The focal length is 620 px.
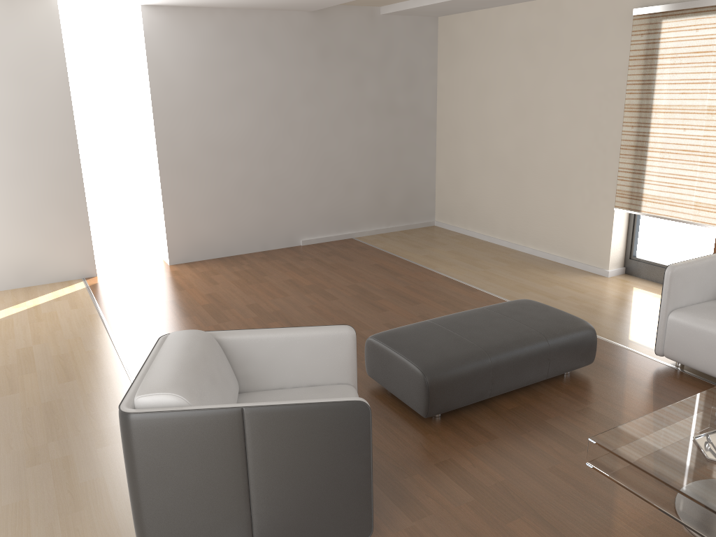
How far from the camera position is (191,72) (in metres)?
6.10

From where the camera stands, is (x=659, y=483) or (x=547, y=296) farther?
(x=547, y=296)

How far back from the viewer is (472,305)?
16.7 feet

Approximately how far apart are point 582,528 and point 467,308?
260 cm

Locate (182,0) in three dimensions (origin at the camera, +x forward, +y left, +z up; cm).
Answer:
(551, 156, 238)

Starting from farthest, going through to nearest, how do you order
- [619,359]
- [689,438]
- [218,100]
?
1. [218,100]
2. [619,359]
3. [689,438]

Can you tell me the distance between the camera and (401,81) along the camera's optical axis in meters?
7.28

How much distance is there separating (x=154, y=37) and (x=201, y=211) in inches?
68.0

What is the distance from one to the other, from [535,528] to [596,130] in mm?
4127

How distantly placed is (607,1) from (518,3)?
1090 mm

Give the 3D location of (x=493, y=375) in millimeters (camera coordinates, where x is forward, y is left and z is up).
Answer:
(3405, -747, -589)

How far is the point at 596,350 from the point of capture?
4193 millimetres

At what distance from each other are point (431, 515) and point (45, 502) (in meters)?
1.71

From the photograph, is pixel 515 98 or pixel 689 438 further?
pixel 515 98

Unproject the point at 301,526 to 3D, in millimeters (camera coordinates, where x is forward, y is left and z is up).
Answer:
(2365, 217, -983)

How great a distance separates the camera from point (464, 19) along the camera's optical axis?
693 cm

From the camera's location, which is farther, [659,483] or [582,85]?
[582,85]

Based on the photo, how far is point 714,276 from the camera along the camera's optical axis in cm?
400

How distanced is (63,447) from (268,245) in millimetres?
3976

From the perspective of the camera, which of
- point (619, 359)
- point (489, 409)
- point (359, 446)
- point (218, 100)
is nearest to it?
point (359, 446)

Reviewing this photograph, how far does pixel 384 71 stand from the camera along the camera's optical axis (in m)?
7.15

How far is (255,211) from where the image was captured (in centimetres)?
677

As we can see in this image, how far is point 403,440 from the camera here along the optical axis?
125 inches
